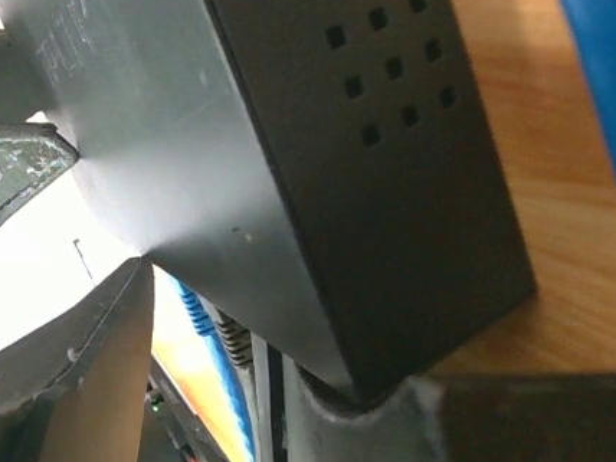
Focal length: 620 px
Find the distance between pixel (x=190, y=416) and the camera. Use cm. 43.3
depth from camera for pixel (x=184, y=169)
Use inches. 3.2
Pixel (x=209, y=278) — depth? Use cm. 9.9
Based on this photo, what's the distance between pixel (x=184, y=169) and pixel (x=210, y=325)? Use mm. 96
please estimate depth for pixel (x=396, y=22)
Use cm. 6.1
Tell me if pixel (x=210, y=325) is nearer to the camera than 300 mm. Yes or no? yes
